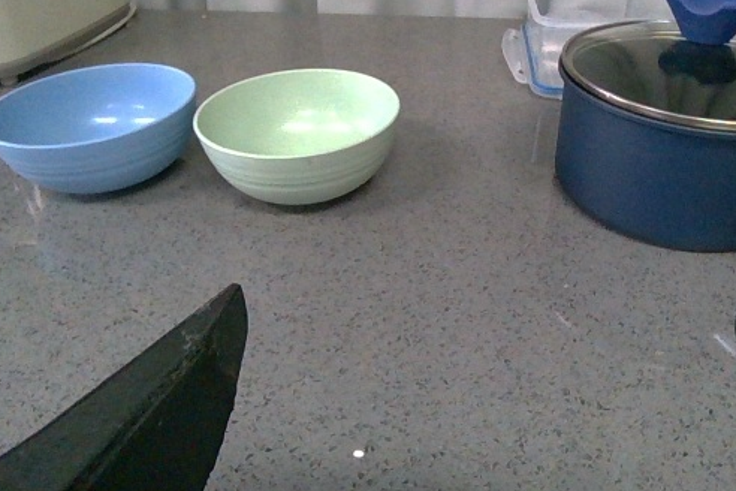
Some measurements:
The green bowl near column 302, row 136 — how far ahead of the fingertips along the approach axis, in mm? 326 mm.
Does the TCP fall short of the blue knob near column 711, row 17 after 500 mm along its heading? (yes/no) No.
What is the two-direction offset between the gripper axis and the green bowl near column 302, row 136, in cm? Left by 11 cm, down by 14 cm.
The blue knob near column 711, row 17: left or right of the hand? Right.
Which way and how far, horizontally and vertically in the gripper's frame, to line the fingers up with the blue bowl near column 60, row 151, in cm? Left by 23 cm, down by 10 cm.
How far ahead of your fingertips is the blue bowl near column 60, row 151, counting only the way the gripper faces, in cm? 23 cm.
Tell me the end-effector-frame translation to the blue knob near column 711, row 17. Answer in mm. Right by 149 mm, down by 24 mm, forward by 257 mm.
